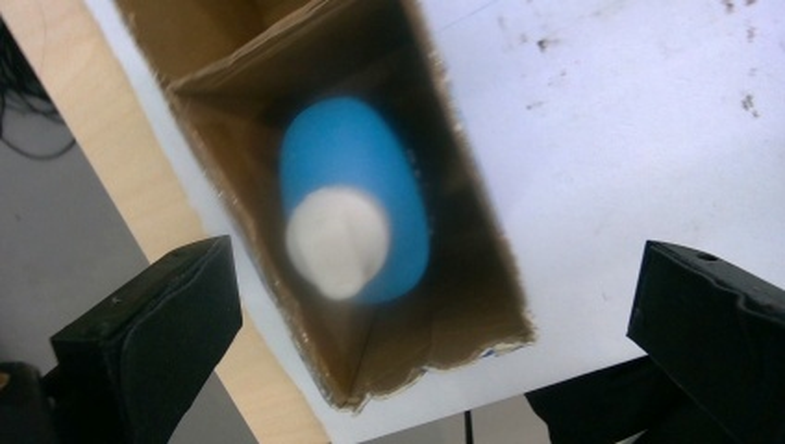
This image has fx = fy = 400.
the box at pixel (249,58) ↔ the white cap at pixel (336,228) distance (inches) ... 3.1
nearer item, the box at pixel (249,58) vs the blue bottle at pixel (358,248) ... blue bottle
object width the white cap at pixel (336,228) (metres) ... 0.032
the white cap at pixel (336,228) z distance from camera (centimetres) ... 12.1
